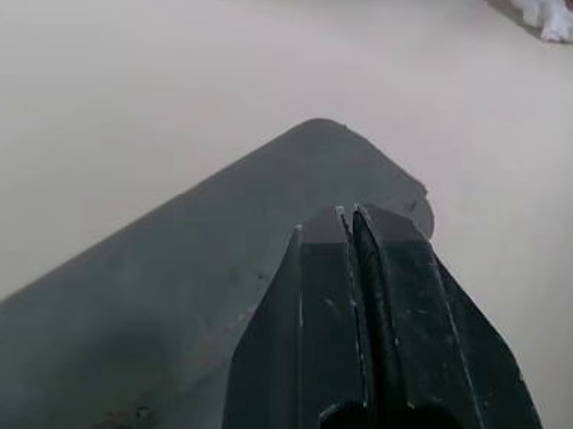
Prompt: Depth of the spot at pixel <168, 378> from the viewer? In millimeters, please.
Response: 121 millimeters

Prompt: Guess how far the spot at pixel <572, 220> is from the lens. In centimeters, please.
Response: 23.2 centimeters

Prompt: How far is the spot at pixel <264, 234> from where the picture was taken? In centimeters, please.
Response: 15.2 centimeters

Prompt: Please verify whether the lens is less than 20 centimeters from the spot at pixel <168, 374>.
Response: yep

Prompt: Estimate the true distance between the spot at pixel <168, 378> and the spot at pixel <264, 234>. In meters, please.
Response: 0.046 meters

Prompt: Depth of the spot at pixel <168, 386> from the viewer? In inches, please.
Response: 4.8 inches

